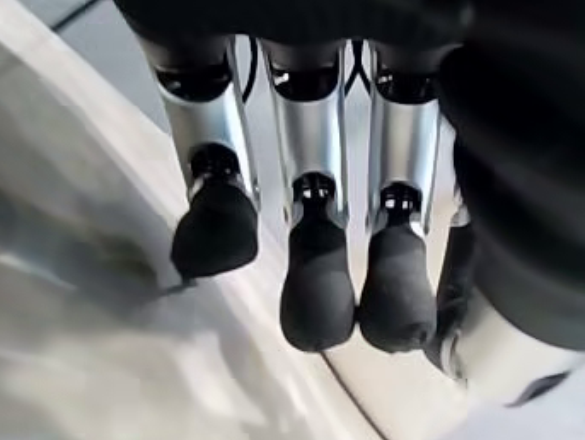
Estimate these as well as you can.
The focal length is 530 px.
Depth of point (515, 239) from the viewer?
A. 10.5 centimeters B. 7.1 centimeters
B. 7.1 centimeters
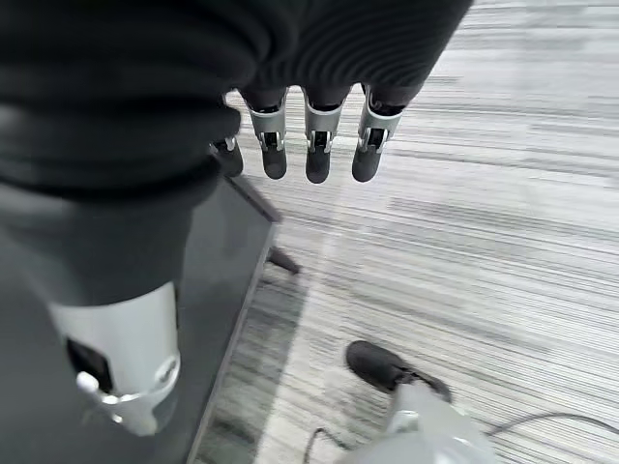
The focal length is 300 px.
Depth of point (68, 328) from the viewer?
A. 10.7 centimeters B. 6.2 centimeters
B. 6.2 centimeters
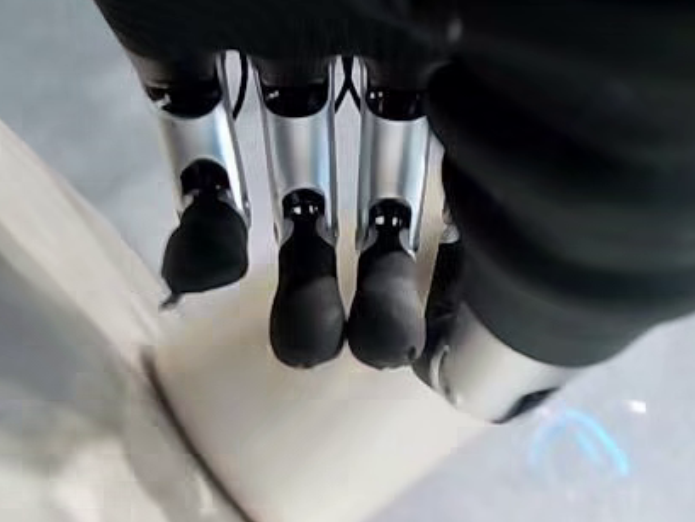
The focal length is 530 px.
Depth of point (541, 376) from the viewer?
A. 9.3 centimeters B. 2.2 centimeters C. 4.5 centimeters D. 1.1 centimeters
A. 9.3 centimeters
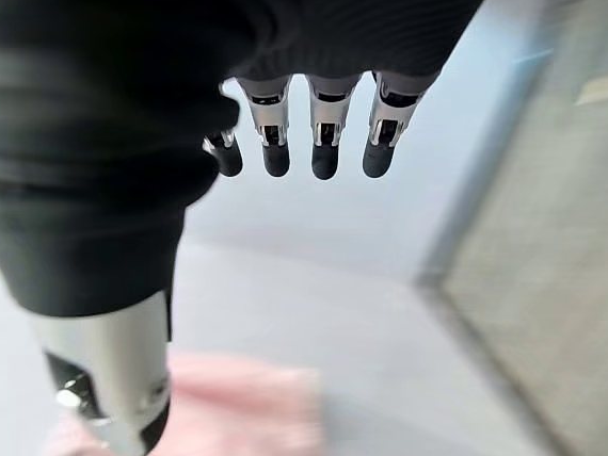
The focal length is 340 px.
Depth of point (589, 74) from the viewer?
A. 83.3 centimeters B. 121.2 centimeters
A. 83.3 centimeters
